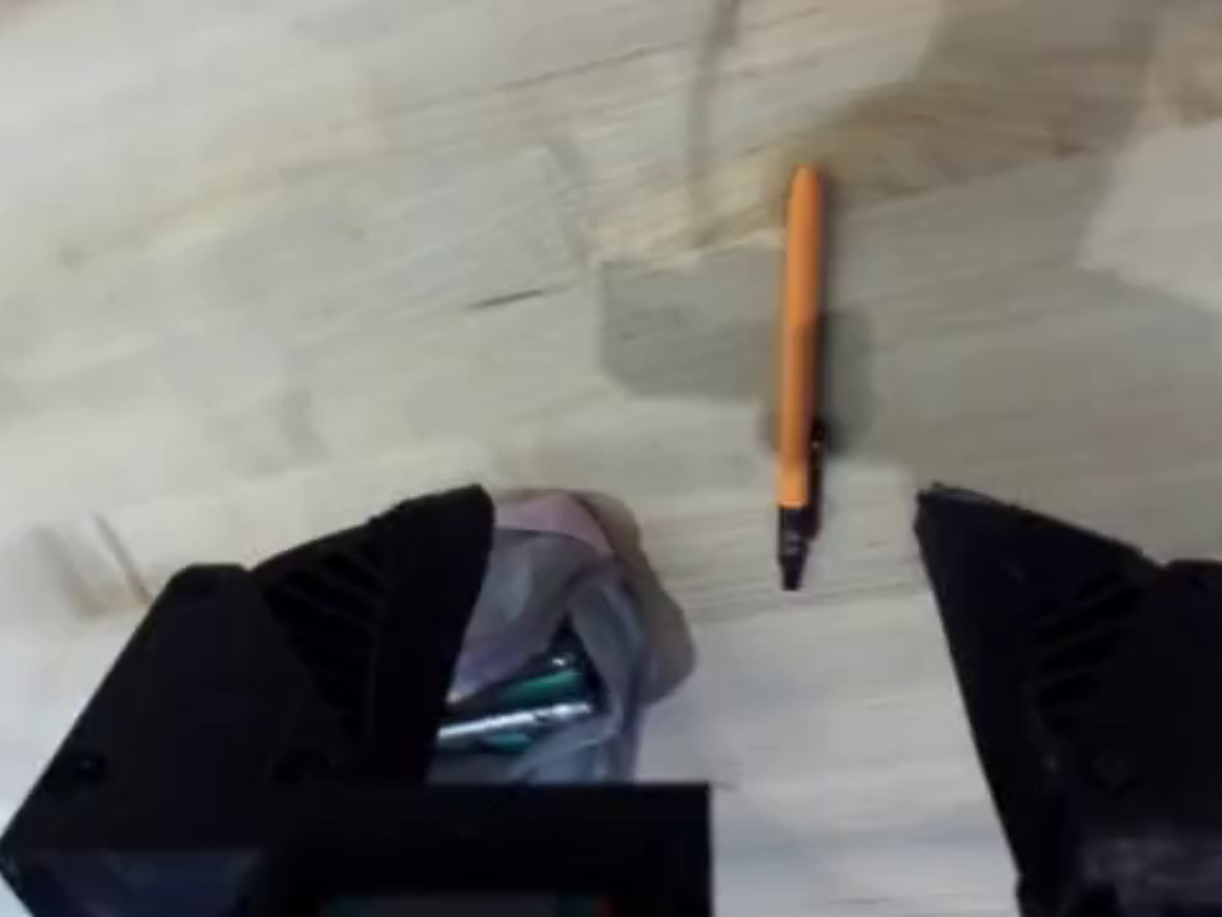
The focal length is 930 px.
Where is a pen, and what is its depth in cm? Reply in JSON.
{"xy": [800, 301], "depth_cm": 29.6}
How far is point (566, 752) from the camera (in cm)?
33.4
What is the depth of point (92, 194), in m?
0.343
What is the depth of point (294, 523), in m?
0.378
